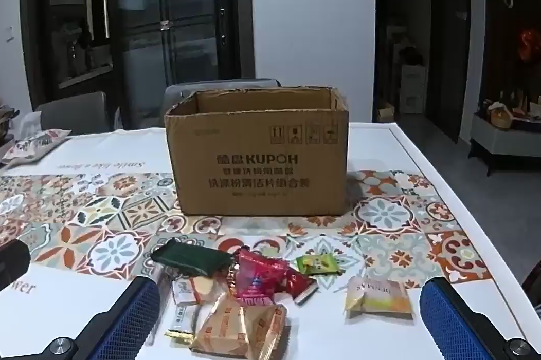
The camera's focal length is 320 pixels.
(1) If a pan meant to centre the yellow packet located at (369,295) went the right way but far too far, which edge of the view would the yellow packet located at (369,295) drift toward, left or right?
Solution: left
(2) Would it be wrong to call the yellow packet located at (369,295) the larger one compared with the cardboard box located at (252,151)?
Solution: yes
